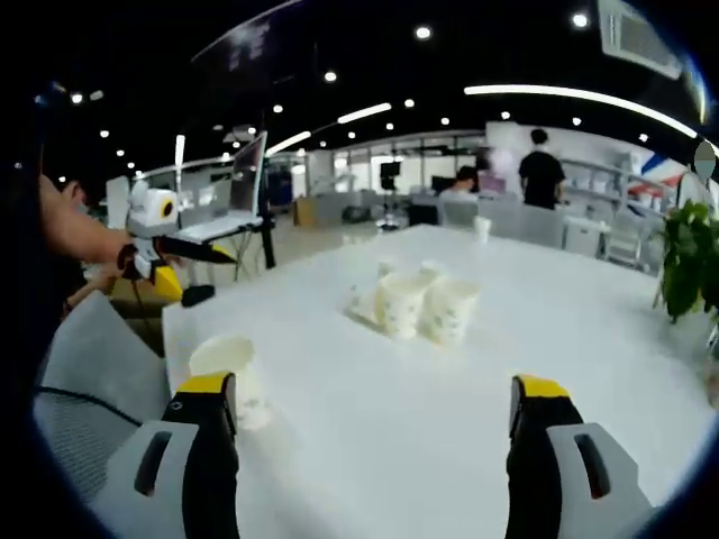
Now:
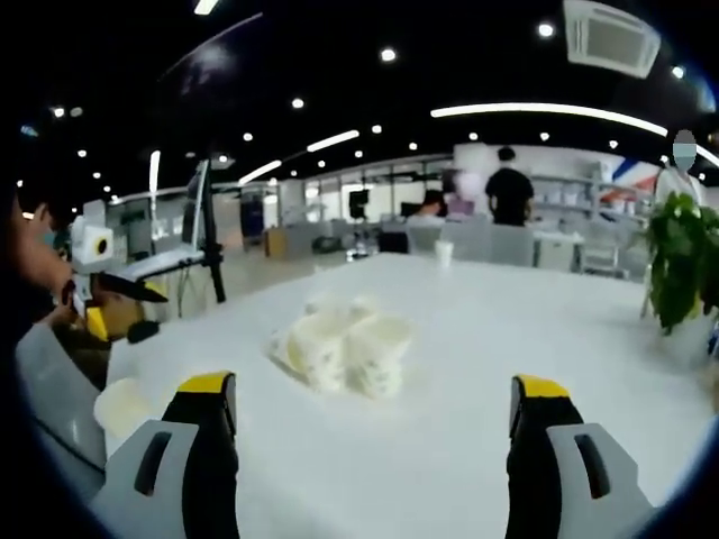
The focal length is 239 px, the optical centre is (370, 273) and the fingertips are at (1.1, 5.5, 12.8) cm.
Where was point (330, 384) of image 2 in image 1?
[408, 332]
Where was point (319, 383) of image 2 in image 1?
[398, 331]
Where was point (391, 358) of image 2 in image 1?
[464, 310]
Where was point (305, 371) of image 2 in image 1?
[385, 321]
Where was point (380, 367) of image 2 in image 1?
[455, 316]
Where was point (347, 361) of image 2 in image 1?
[423, 312]
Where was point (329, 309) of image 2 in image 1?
[405, 269]
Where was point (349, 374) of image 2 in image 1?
[421, 325]
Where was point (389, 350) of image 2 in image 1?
[462, 303]
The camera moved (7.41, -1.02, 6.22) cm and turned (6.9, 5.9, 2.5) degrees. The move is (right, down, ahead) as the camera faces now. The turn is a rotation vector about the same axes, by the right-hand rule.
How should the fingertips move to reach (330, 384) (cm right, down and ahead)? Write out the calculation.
In image 1: (408, 332)
Lens distortion: too large to triangulate
Depth ≈ 27.2 cm
Right of the camera ≈ -4.9 cm
Down from the camera ≈ 13.9 cm
Offset = (right, down, depth) - fingertips = (-4.9, 13.9, 27.2) - (1.1, 5.5, 12.8) = (-6.0, 8.4, 14.4) cm
Is that point where the fingertips would close? no
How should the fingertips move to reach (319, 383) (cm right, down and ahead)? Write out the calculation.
In image 1: (398, 331)
Lens distortion: too large to triangulate
Depth ≈ 27.1 cm
Right of the camera ≈ -6.4 cm
Down from the camera ≈ 13.7 cm
Offset = (right, down, depth) - fingertips = (-6.4, 13.7, 27.1) - (1.1, 5.5, 12.8) = (-7.5, 8.2, 14.3) cm
Is that point where the fingertips would close? no
